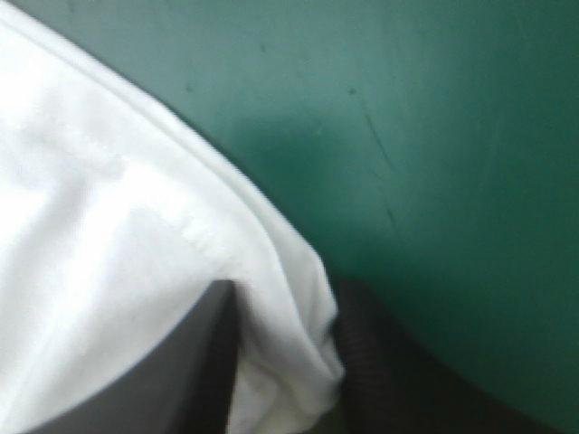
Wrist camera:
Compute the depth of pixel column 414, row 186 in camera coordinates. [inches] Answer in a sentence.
From the lens, pixel column 414, row 186 is about 4.4 inches away.

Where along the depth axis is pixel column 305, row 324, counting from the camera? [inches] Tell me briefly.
The depth of pixel column 305, row 324 is 4.5 inches.

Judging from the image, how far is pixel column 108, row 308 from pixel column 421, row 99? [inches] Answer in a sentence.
The segment joining pixel column 108, row 308 and pixel column 421, row 99 has a length of 3.7 inches.

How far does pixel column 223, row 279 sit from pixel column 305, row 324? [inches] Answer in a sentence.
Measured point to point, pixel column 305, row 324 and pixel column 223, row 279 are 0.9 inches apart.

